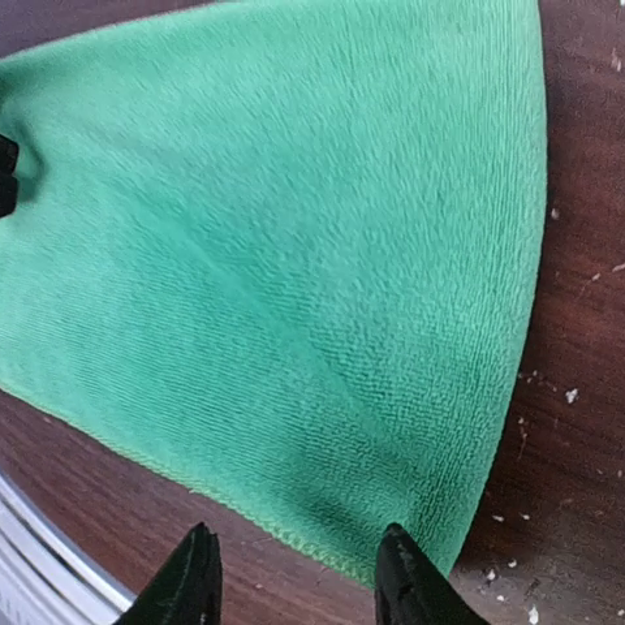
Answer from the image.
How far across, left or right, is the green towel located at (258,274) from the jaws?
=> 1.0 centimetres to the left.
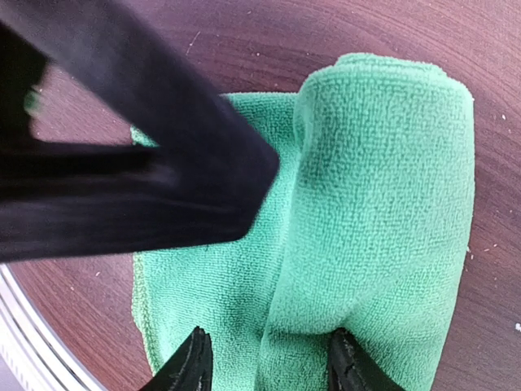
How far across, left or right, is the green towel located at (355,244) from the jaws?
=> 2.1 centimetres to the right.
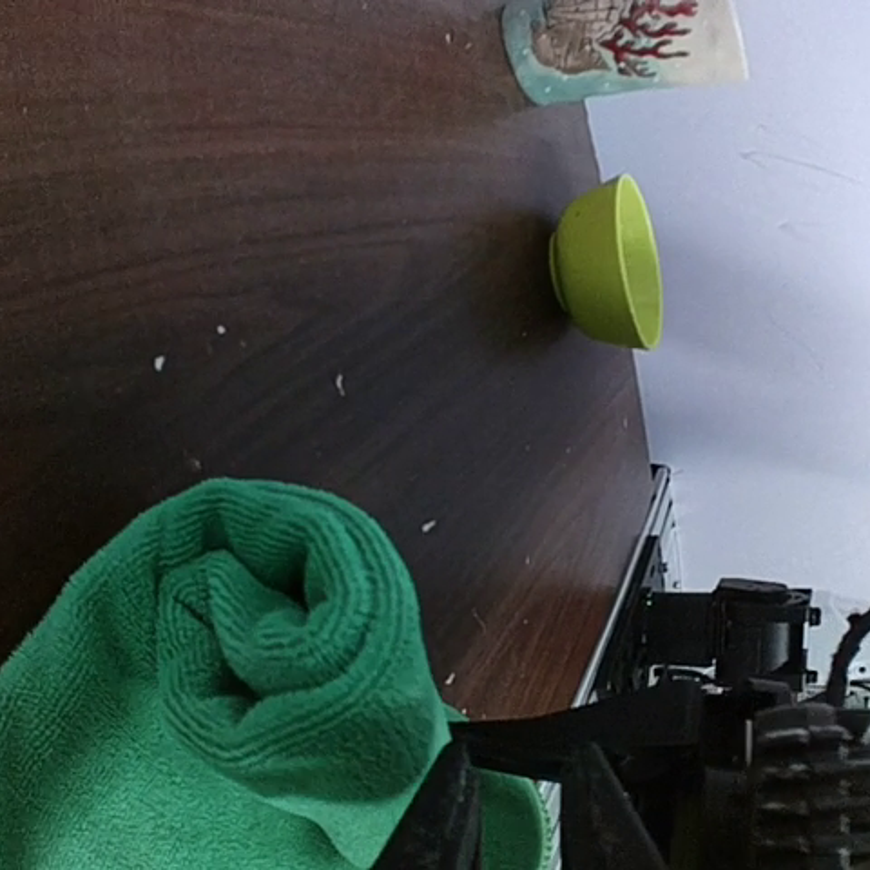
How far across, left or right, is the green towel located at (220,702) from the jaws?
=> 5.4 centimetres to the left.
